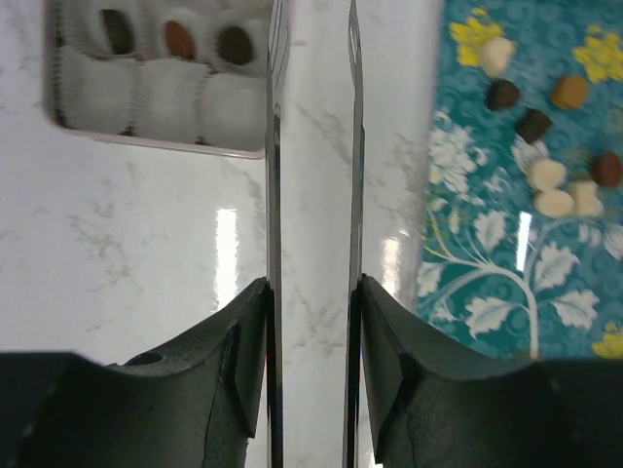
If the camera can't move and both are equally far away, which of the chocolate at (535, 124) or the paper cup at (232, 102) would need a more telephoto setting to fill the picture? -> the chocolate
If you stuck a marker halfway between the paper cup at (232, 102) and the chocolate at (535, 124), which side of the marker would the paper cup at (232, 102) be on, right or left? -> left
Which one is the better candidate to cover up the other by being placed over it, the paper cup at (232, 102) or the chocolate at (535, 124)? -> the paper cup
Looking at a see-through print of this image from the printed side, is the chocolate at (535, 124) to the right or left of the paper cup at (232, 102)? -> right
